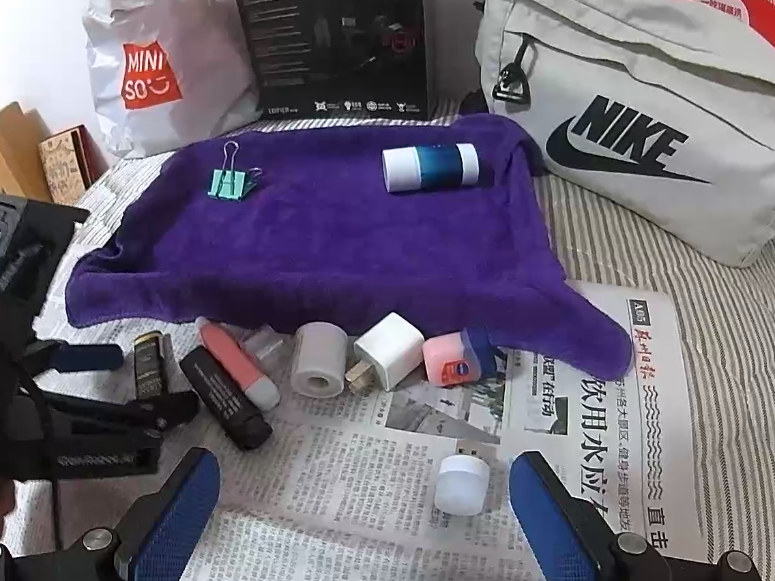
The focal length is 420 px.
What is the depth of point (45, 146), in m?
0.65
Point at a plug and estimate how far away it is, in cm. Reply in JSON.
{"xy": [389, 349], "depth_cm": 21.4}
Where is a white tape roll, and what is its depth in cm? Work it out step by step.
Location: (319, 356)
Opposite edges: (314, 398), (324, 322)
Size in the image = √((324 − 314)² + (398 − 322)²) = 77 px
Physical size ≈ 4.1 cm
Distance = focal length × physical size / size in the image = 420 × 4.1 / 77 = 22.4 cm
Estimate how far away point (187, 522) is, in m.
0.09
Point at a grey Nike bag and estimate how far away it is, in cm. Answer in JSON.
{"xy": [663, 129], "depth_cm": 23.0}
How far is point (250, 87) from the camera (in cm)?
44.5
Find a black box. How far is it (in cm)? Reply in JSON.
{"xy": [332, 24], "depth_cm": 35.6}
